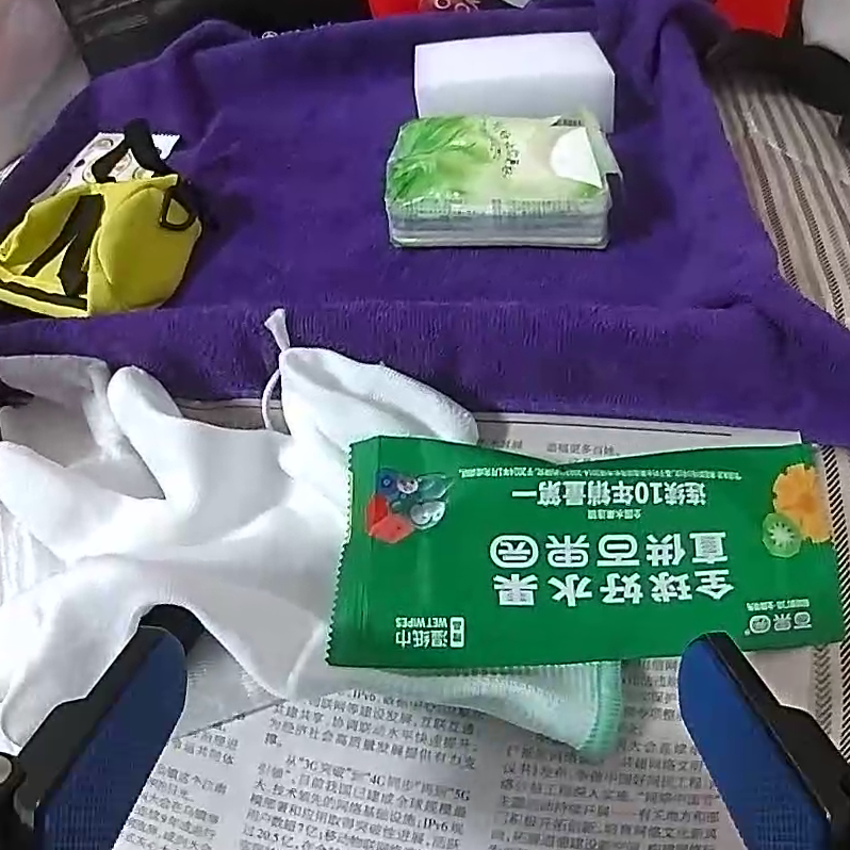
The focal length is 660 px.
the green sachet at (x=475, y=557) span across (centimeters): 4.6
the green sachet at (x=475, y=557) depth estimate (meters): 0.144
